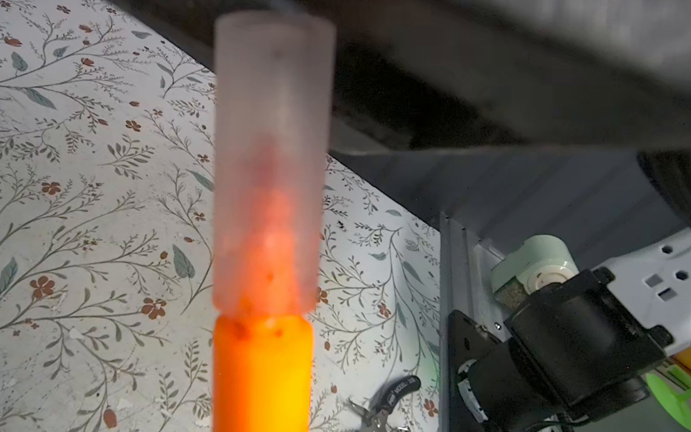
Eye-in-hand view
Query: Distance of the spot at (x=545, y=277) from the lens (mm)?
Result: around 564 millimetres
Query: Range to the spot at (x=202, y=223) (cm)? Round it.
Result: around 37 centimetres
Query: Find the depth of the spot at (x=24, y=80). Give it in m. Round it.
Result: around 0.35 metres
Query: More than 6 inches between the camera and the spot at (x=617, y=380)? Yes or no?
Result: yes
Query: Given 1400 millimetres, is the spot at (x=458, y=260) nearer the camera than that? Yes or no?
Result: yes
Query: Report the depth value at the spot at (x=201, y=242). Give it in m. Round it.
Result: around 0.36 metres
